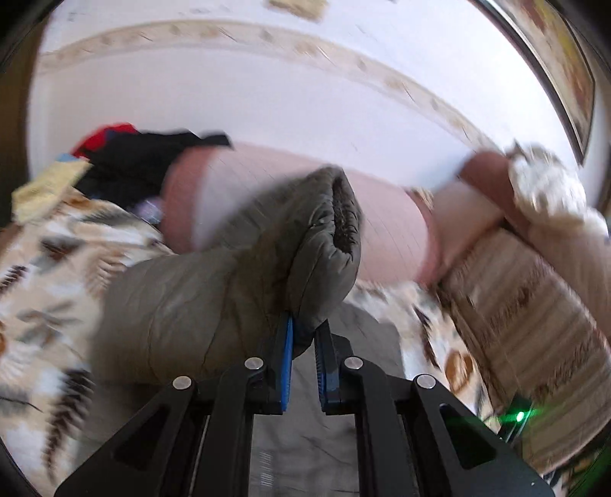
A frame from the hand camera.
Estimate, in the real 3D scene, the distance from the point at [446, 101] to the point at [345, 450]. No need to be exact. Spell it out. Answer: One hundred two centimetres.
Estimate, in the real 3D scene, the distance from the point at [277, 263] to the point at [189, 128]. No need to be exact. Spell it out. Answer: Sixty-eight centimetres.
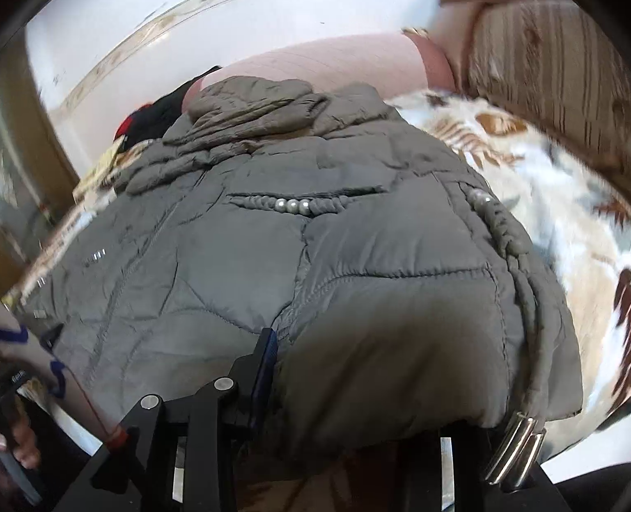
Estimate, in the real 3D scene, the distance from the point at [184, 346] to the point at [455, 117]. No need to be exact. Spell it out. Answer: Thirty-eight centimetres.
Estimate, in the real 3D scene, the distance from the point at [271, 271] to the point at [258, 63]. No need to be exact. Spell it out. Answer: Sixty-five centimetres.
